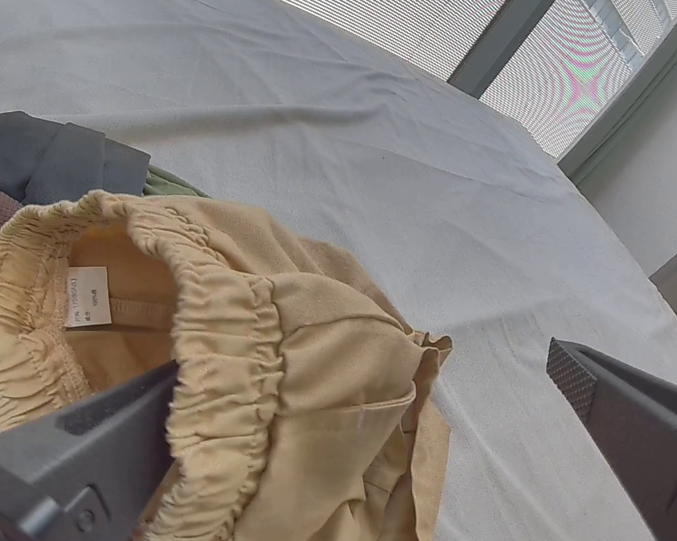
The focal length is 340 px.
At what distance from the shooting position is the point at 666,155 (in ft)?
4.37

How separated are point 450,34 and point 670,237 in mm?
1642

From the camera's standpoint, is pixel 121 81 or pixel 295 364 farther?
pixel 121 81

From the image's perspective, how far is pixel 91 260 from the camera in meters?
0.16

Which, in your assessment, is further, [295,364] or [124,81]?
[124,81]

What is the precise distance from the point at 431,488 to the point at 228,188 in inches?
10.76

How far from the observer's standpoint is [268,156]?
1.162 feet

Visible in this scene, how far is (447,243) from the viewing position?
43.1cm

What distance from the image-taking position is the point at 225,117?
347 millimetres

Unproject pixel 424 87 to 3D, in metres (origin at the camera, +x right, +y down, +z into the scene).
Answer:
(0.249, -0.530, 0.892)

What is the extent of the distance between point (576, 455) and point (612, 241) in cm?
96.2

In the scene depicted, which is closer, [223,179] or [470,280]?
[223,179]

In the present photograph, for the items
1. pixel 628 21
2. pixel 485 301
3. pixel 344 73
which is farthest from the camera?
pixel 628 21

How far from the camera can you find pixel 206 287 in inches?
3.40

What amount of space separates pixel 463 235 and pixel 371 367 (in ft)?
1.32

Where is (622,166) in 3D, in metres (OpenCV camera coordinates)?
(1.661, -0.520, 1.545)

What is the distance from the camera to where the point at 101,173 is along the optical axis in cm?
19.0

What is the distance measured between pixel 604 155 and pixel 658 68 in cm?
61.0

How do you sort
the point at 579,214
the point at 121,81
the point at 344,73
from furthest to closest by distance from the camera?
the point at 579,214 → the point at 344,73 → the point at 121,81

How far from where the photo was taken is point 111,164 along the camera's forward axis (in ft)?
0.66

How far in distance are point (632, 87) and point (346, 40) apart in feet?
5.63

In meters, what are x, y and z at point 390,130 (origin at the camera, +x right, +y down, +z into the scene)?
(0.089, -0.242, 0.562)

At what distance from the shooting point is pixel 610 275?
71.0 centimetres
